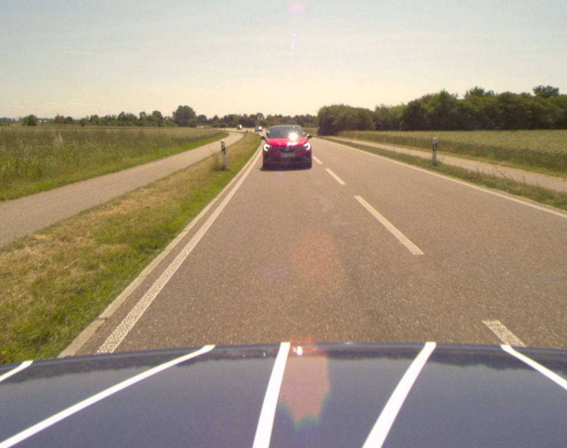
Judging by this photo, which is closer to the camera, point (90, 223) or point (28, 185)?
point (90, 223)

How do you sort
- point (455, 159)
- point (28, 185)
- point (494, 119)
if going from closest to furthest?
1. point (28, 185)
2. point (455, 159)
3. point (494, 119)

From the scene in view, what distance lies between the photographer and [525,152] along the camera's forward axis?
20.6 meters

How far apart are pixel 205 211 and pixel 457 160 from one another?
19.0 metres

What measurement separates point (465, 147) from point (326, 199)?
68.2 feet

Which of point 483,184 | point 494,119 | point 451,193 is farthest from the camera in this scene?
point 494,119

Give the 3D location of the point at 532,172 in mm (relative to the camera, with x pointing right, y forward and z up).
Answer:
(10535, 18088, 2201)

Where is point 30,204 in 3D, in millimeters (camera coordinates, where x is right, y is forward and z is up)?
(-6723, 11638, 563)

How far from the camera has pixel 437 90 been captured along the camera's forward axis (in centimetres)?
7057

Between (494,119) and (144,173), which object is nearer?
(144,173)

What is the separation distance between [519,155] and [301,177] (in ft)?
43.3

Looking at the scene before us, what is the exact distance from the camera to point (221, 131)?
7131cm

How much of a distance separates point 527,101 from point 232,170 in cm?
7235

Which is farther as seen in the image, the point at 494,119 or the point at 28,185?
the point at 494,119

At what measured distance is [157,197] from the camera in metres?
10.9

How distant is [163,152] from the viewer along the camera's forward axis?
27.7m

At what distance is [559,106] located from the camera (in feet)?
241

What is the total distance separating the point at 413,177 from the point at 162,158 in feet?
56.1

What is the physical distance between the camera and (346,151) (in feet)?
80.5

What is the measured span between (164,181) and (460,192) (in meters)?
9.29

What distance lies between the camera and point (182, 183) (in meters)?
13.4

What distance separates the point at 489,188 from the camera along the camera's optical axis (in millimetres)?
10298

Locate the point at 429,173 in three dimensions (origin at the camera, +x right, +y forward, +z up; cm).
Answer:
(472, 1385, 163)
